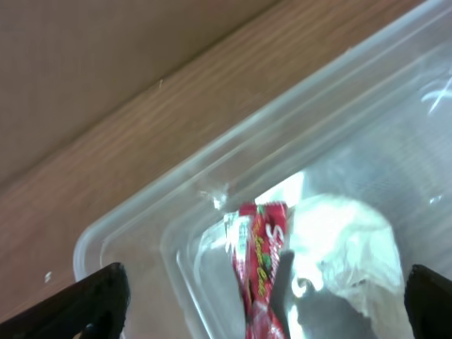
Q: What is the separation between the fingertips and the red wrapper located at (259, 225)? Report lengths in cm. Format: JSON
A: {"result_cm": 10.6}
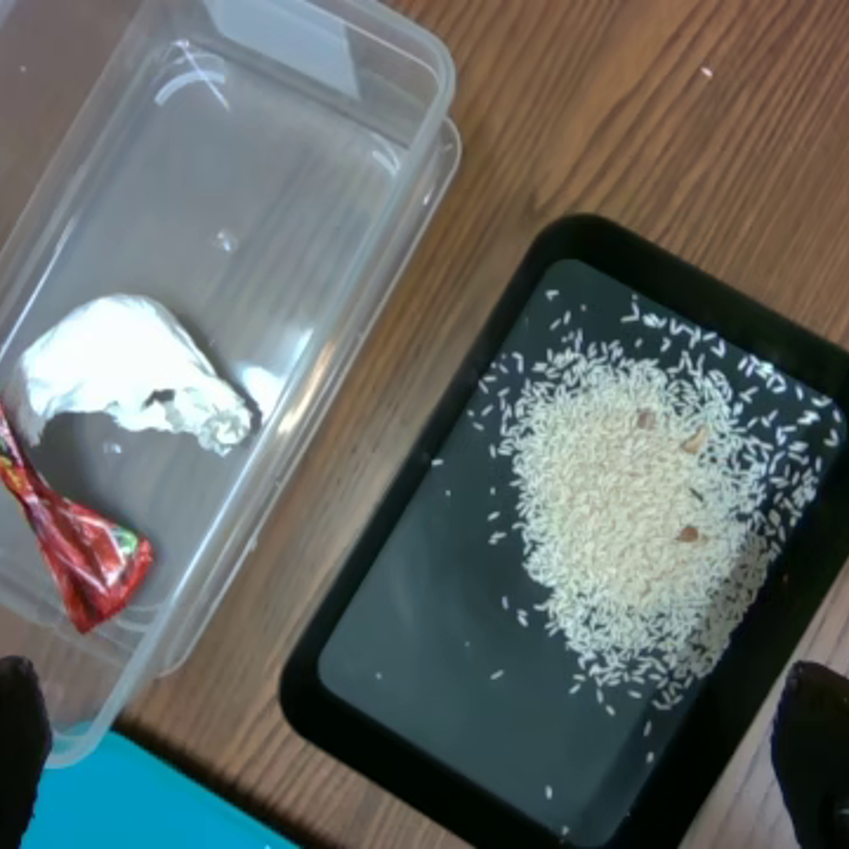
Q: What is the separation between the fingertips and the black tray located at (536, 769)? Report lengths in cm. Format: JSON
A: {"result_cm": 31.6}
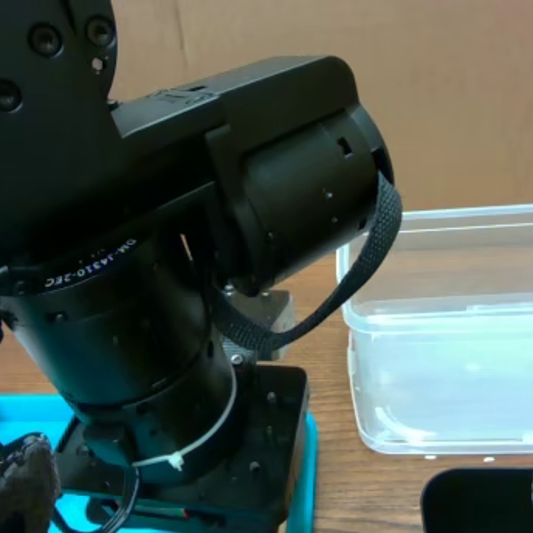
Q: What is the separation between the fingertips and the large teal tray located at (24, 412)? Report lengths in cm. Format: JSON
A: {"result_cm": 37.8}
